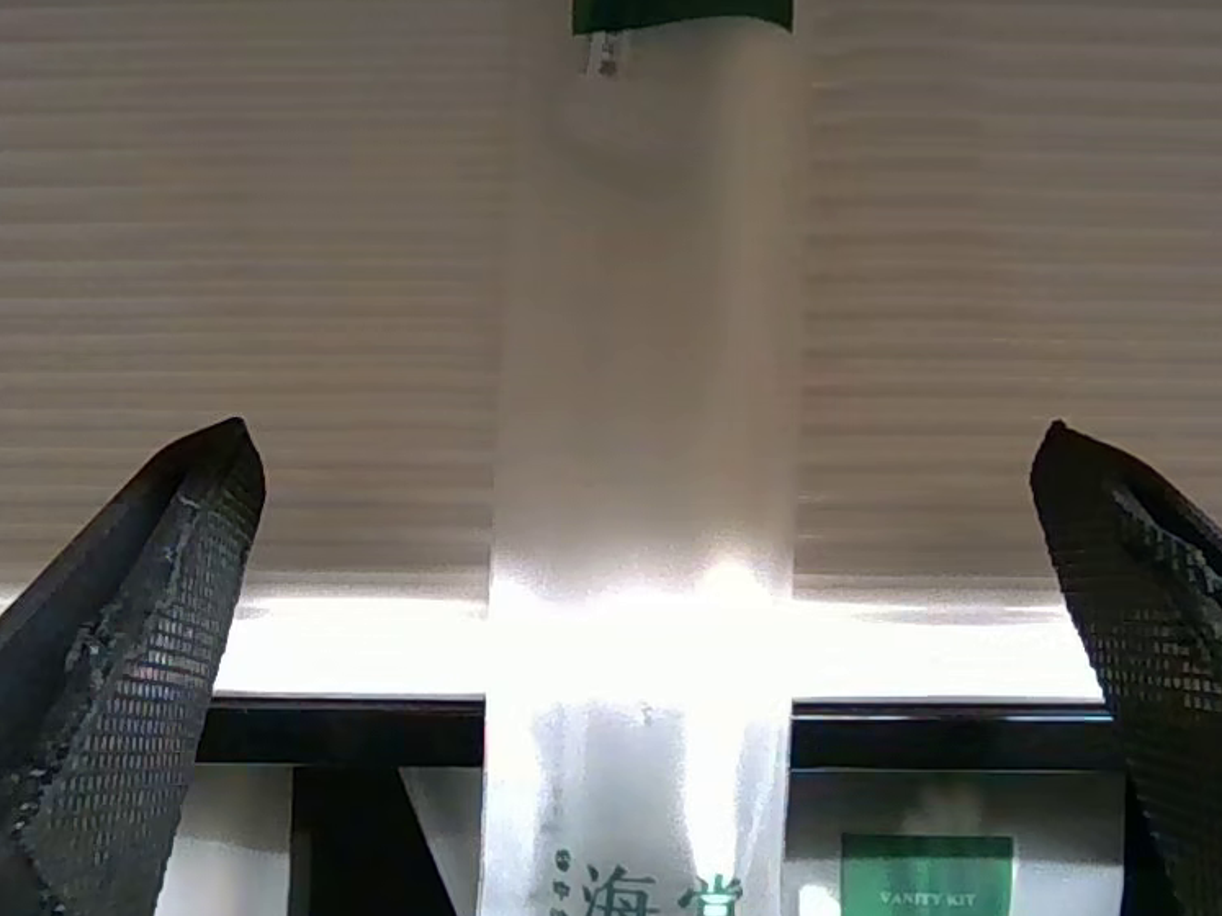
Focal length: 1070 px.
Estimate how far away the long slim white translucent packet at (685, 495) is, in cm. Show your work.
Physical size ≈ 3.6 cm
Edge pixels: (497, 487), (792, 501)
Size in pixels = sqrt((792 - 497)^2 + (501 - 487)^2) = 295 px
Distance from the camera = focal length * physical size / size in pixels = 1070 * 3.6 / 295 = 13.1 cm
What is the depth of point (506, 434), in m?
0.132
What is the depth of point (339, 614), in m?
0.136
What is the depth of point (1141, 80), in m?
0.143
